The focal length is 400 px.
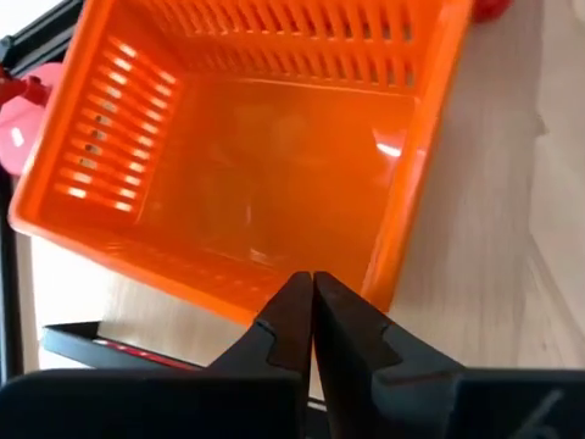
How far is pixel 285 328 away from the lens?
0.07 metres

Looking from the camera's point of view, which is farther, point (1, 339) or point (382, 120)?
point (1, 339)

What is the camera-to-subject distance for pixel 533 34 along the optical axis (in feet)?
0.99

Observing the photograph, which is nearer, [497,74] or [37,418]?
[37,418]

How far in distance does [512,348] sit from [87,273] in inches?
15.66

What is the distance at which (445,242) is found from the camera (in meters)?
0.30

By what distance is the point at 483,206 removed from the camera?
291 mm

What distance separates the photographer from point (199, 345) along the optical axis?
350mm

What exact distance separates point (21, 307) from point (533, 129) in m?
0.53

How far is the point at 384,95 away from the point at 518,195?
0.391 ft

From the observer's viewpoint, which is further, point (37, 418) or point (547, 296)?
point (547, 296)

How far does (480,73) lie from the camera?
0.31 m

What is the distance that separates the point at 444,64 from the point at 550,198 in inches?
6.57

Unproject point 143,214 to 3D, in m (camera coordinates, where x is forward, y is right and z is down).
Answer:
(0.347, -0.133, -0.005)

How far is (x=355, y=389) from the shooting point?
6.6 centimetres

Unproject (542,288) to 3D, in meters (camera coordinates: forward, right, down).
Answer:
(0.268, 0.168, 0.046)

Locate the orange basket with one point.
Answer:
(252,145)

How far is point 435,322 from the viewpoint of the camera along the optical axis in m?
0.29
